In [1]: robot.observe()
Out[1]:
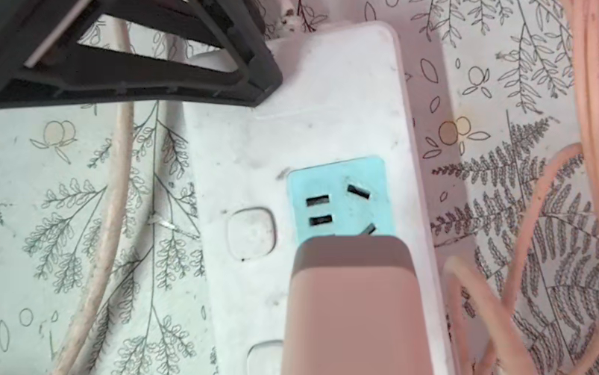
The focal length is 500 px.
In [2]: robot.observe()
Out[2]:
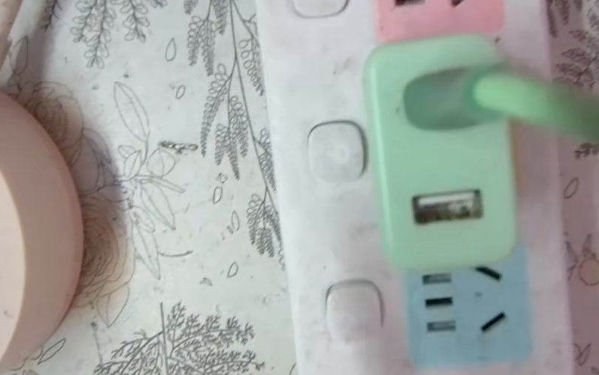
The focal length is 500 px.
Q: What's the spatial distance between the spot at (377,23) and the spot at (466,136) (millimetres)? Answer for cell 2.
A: 54 millimeters
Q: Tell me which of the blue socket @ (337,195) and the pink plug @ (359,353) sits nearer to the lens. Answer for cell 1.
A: the pink plug
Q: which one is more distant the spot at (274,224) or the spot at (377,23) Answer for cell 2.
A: the spot at (274,224)
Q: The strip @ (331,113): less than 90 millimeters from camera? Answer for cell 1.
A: no
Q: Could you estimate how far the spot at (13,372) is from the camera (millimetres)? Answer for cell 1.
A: 224 millimeters
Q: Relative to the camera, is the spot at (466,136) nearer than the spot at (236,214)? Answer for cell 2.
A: yes
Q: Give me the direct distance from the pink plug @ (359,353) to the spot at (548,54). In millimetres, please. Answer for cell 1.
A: 154 millimeters
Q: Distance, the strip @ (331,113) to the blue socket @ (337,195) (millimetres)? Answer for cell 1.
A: 26 millimeters
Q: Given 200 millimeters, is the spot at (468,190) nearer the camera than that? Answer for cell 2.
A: yes
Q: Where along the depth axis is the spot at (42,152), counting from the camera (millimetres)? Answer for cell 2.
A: 174 millimeters
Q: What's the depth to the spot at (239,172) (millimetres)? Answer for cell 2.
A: 174 millimeters
